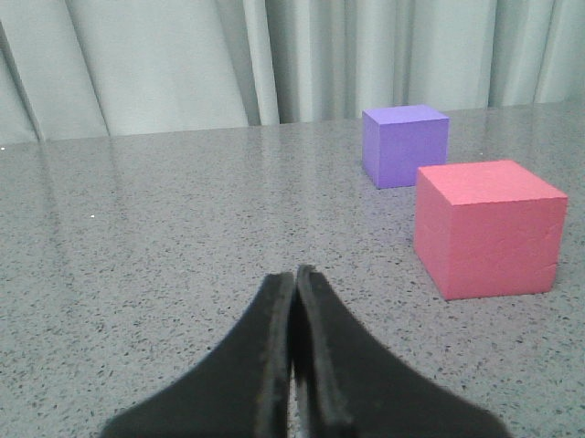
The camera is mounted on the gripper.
Question: Suppose a depth sensor's output is colored so far things are bright and near things are dark. Which of the pinkish-red cube @ (486, 229) or the purple cube @ (404, 145) shows up darker?
Answer: the pinkish-red cube

Question: Suppose you stand behind the camera facing the same way. Which shoulder, left or right, is the purple cube @ (404, 145) farther from?
Answer: left

Question: If the camera were level and pointing due north, would the purple cube @ (404, 145) be toward the west or east?
Answer: east

Question: Which vertical edge of the frame is not the closest one to the pinkish-red cube @ (486, 229), right or left?
Answer: left

Question: Would tapping the pinkish-red cube @ (486, 229) from the left move it closer to the middle of the image?
Answer: no

Question: Suppose both were swapped for identical balls at the same spots. Which ball would appear tinier, the purple cube @ (404, 145) or the pinkish-red cube @ (486, 229)?
Answer: the purple cube

